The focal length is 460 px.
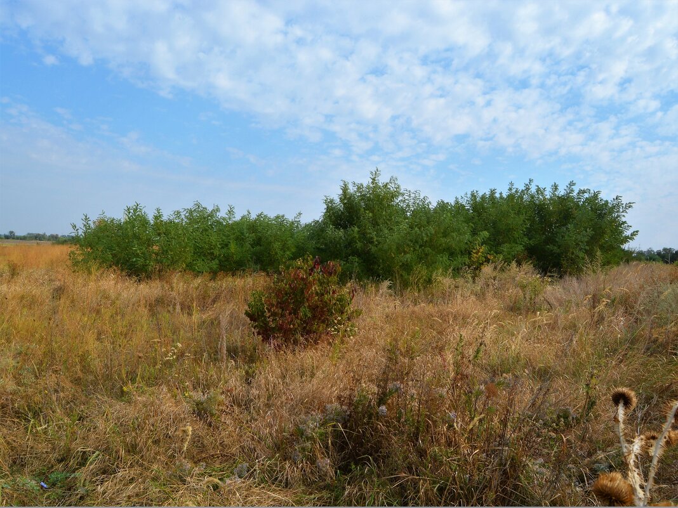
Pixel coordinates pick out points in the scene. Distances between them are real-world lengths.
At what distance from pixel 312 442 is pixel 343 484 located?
12.1 inches

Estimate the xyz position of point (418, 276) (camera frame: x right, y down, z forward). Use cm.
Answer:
(152, 44, 882)

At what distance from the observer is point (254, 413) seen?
3.27 meters

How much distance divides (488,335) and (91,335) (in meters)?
4.27

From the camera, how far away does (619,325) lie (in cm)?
543

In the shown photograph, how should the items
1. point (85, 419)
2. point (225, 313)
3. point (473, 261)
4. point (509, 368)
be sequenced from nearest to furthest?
point (85, 419), point (509, 368), point (225, 313), point (473, 261)

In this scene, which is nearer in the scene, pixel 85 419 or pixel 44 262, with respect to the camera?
pixel 85 419

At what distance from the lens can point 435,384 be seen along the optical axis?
10.7 feet

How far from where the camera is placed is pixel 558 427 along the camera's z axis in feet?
9.05

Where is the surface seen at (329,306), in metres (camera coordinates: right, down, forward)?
(-0.10, 0.57, 4.93)

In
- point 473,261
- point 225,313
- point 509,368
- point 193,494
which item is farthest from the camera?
point 473,261

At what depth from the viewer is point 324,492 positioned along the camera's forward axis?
266 centimetres

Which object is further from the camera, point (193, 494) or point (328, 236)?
point (328, 236)

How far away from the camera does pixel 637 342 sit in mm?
5156

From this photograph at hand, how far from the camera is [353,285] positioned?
7.79 metres

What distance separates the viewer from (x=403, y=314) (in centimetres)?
625

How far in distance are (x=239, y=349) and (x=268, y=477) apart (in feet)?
7.19

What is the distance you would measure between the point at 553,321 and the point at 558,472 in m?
4.04

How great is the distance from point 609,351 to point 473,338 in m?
1.49

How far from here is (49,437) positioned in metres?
3.21

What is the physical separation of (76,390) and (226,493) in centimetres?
209

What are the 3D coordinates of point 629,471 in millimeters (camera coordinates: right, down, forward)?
(879, 659, 1386)
